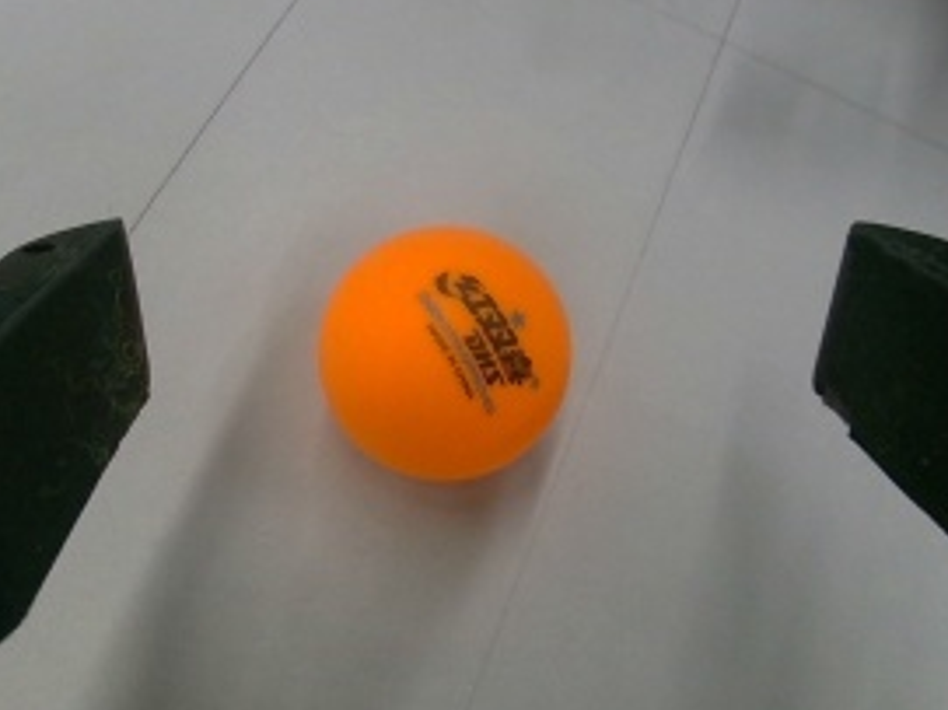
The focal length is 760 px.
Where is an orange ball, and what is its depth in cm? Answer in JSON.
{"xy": [446, 351], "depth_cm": 10.3}
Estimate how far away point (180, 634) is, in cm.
12.0
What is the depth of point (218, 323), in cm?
13.9
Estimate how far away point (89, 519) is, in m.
0.124
